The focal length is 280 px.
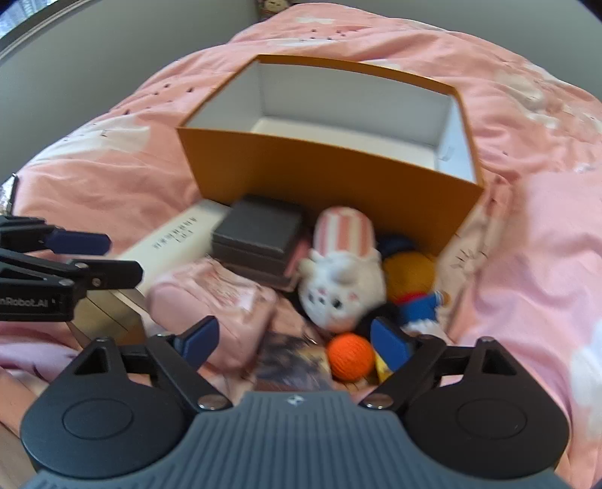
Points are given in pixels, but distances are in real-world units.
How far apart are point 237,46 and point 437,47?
1.312 feet

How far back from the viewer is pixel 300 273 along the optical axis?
243 mm

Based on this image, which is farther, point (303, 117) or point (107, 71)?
point (107, 71)

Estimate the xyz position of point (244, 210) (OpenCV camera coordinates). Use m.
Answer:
(-0.047, -0.040, 0.259)

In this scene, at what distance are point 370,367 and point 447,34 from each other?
62.9 cm

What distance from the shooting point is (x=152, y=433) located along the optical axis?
0.146 feet

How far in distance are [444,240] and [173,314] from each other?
24.6 centimetres

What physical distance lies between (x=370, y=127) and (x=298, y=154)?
0.21 m

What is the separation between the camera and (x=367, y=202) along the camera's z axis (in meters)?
0.24

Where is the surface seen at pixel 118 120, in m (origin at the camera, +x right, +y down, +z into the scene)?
(-0.248, -0.187, 0.309)

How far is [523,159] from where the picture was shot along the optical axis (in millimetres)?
325

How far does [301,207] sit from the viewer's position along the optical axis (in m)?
0.27

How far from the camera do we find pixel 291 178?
247 millimetres

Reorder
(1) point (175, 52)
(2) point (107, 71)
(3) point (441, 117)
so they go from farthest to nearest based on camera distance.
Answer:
(1) point (175, 52) > (2) point (107, 71) > (3) point (441, 117)

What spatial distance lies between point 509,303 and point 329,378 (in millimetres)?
169

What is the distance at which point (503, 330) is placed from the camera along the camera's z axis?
18.0 centimetres

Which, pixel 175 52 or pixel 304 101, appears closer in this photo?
pixel 304 101

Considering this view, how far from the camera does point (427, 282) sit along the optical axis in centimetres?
23.0

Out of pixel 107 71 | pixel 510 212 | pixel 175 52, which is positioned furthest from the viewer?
pixel 175 52

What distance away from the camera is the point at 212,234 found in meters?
0.24

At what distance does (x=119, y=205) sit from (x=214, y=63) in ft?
1.14

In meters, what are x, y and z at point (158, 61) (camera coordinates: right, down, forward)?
(-0.698, -0.975, 1.070)

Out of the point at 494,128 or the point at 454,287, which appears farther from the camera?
the point at 494,128
